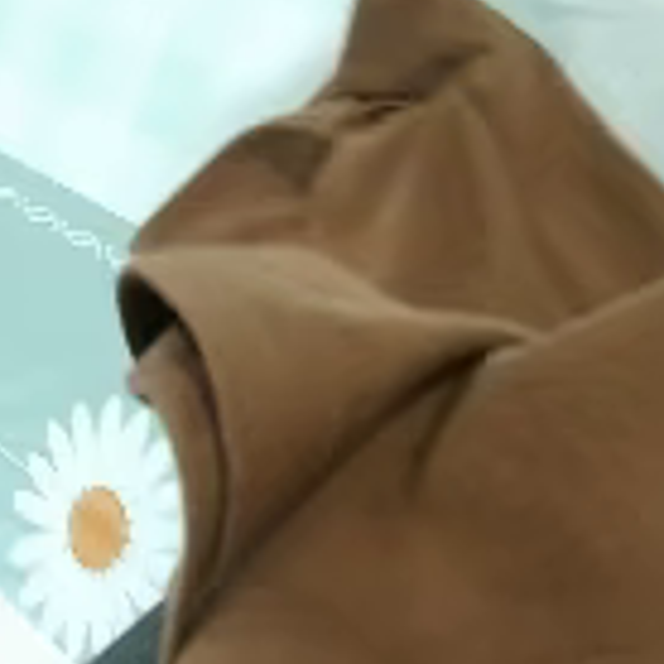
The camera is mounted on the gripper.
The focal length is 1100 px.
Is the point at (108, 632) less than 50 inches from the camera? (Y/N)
Y
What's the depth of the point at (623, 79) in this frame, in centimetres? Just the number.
42.7
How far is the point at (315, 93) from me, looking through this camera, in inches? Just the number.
19.7
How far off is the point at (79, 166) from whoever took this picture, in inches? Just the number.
23.0
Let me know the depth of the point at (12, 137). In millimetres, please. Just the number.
619
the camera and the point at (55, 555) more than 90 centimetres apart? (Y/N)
N
